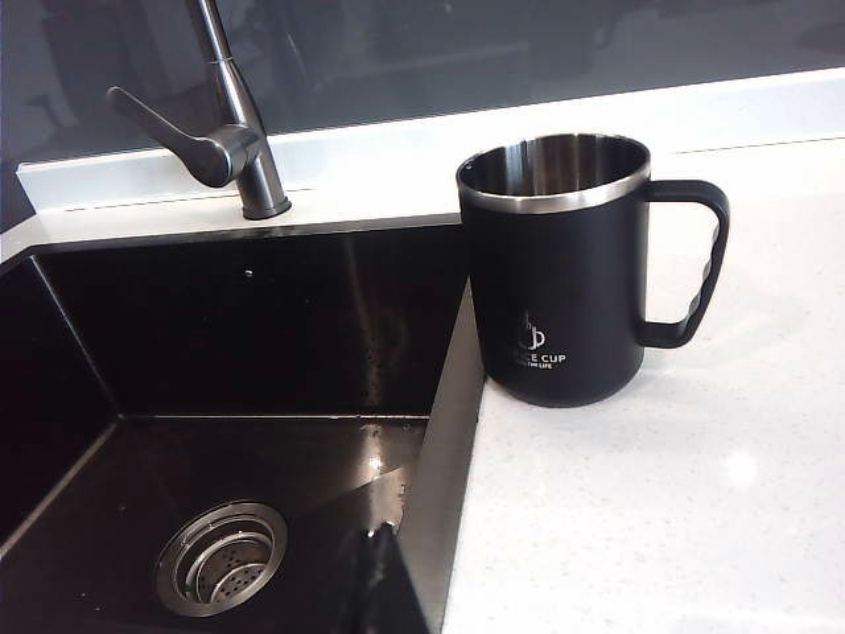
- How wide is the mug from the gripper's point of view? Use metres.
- 0.110 m
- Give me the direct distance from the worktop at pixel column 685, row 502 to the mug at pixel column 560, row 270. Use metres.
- 0.104 m
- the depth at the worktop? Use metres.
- 0.237 m
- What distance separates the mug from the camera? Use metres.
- 0.253 m
